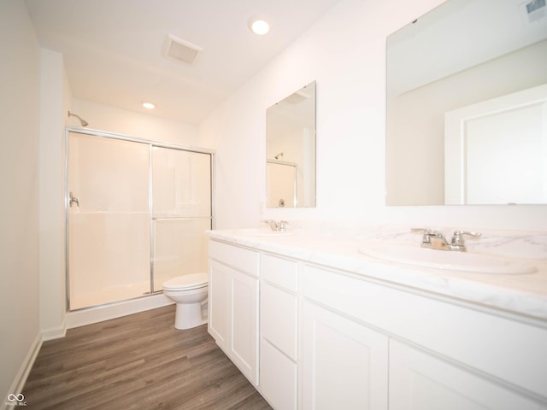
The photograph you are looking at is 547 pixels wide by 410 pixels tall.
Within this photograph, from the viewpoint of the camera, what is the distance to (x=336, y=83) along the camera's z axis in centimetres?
141

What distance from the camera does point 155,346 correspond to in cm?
170

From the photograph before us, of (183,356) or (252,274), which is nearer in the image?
(252,274)

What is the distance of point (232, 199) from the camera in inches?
101

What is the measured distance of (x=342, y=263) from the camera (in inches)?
29.7

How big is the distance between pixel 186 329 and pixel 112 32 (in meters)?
2.50

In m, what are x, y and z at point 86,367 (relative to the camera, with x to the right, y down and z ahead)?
(-1.27, 1.10, 1.47)

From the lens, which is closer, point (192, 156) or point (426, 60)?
point (426, 60)

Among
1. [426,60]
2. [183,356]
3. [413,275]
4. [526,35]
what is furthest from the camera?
[183,356]

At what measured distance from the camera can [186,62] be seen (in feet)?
6.55

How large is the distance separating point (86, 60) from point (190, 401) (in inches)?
110

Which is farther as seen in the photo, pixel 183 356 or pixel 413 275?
pixel 183 356

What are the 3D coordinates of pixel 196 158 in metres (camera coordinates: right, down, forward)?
(-1.06, -0.64, 2.97)

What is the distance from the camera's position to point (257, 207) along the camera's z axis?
2139mm

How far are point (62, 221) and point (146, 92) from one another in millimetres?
1609

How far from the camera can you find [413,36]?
1.09m

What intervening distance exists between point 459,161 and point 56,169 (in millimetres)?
2834

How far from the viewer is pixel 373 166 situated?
1212mm

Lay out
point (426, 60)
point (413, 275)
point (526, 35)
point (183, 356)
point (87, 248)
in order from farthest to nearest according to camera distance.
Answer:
point (87, 248) > point (183, 356) > point (426, 60) > point (526, 35) > point (413, 275)

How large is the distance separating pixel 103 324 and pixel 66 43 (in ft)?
8.13

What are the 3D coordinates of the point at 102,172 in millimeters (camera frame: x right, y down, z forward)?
(-2195, -413, 2783)

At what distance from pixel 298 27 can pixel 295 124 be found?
0.68 metres

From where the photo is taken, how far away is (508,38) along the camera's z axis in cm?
83
